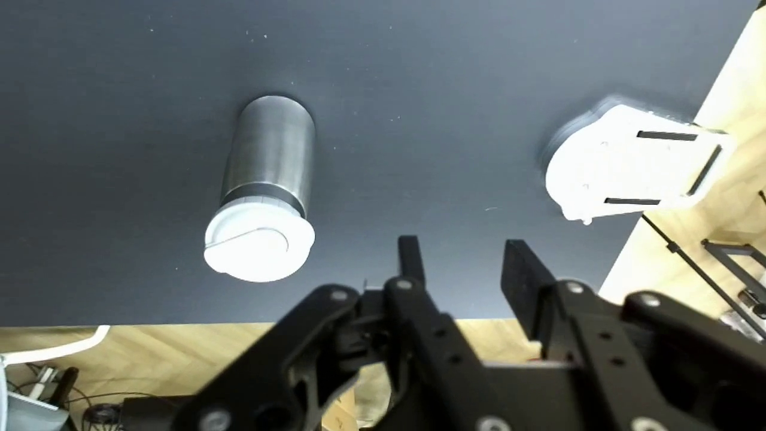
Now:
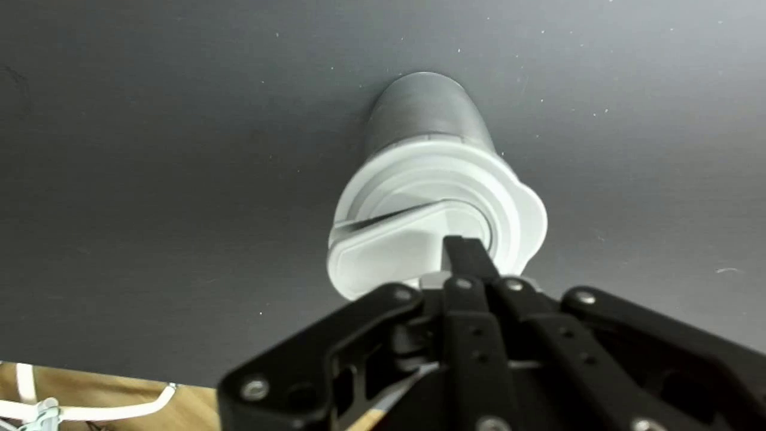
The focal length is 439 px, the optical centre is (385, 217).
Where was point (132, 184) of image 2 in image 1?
[52, 187]
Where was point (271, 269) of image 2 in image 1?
[179, 237]
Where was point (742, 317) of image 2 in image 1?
[506, 235]
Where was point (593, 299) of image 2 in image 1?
on the gripper
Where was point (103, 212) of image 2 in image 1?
[31, 209]
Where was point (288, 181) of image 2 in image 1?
[181, 176]
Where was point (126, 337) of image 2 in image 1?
[69, 297]
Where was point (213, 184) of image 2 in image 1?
[121, 182]
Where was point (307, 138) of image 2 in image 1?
[191, 145]
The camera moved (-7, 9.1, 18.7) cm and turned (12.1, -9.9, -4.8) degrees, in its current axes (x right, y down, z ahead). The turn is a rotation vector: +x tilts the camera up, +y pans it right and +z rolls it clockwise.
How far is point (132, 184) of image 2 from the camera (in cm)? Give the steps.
Match in image 1: (52, 187)
Lens distortion: small
Corrected for the turn = (52, 187) rotated by (-12.1, 9.9, 4.8) degrees = (158, 256)
Disparity in y = 256 − 184 = 72 px
Pixels from centre = 256 − 217 = 39 px
Depth = (focal length × move down − pixels from centre × move ahead) ÷ disparity = (439 × 9.1 − 39 × 18.7) ÷ 72 = (3994.9 − 729.3) ÷ 72 = 3265.6 ÷ 72 = 45.4 cm
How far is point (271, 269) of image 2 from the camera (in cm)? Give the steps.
Match in image 1: (179, 237)
Lens distortion: small
Corrected for the turn = (179, 237) rotated by (-12.1, 9.9, 4.8) degrees = (257, 314)
Disparity in y = 314 − 269 = 45 px
Pixels from centre = 314 − 217 = 97 px
Depth = (focal length × move down − pixels from centre × move ahead) ÷ disparity = (439 × 9.1 − 97 × 18.7) ÷ 45 = (3994.9 − 1813.9) ÷ 45 = 2181 ÷ 45 = 48.5 cm
